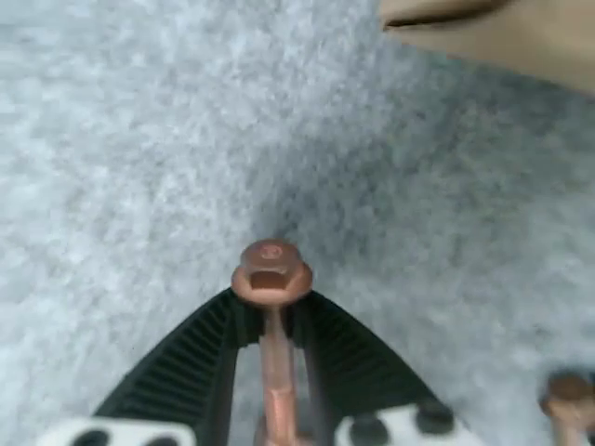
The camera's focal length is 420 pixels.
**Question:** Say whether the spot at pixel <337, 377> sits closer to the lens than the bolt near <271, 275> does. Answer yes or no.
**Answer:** Yes

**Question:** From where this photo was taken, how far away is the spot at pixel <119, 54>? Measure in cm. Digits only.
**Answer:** 10.5

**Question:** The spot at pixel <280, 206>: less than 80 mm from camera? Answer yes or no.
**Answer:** No

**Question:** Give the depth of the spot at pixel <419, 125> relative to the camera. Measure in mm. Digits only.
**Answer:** 116

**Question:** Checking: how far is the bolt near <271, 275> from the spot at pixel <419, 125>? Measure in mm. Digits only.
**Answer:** 58

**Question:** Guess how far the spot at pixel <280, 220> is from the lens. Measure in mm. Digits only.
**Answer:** 127

